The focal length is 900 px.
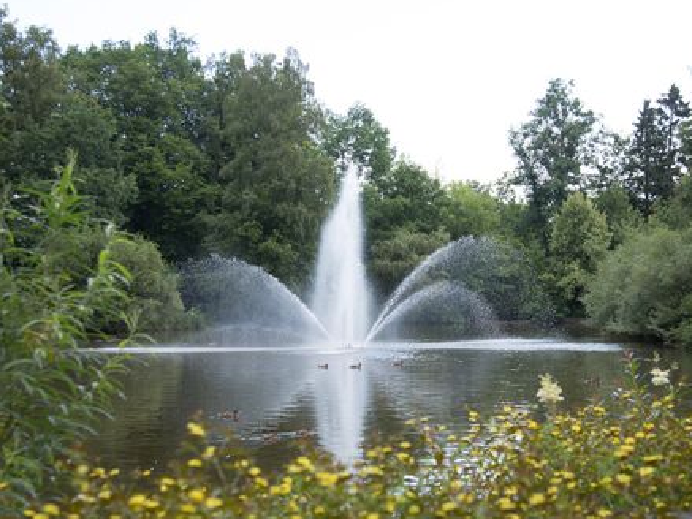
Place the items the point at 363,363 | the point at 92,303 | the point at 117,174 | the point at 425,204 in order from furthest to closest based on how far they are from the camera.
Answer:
the point at 425,204
the point at 117,174
the point at 363,363
the point at 92,303

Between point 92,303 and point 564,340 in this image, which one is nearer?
point 92,303

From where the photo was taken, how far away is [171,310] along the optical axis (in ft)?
129

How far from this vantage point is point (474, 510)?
3.80 m

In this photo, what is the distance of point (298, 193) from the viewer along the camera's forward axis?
47.5m

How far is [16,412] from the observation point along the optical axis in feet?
15.2

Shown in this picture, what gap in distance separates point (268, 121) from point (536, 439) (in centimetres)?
4310

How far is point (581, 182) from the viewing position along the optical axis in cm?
6229

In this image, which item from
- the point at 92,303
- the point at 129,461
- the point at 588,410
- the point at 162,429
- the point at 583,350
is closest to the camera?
the point at 92,303

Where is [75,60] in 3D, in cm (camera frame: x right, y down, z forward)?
(-1635, -1199, 5489)

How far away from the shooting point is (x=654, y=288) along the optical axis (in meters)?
32.0

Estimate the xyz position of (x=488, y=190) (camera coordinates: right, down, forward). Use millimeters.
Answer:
(11234, -5425, 71088)

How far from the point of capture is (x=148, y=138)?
53.6 metres

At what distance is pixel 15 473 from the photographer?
4.48m

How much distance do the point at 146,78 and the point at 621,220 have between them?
1164 inches

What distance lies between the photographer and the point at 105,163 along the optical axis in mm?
46124

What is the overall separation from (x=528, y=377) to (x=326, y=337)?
56.0 feet

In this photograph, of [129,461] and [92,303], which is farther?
[129,461]

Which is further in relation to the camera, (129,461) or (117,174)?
(117,174)

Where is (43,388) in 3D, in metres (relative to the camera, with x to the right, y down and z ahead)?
(-1.59, 0.68, 4.75)

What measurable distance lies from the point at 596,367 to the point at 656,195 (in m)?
43.9

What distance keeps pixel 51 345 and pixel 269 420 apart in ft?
28.3

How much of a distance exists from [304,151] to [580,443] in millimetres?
43701
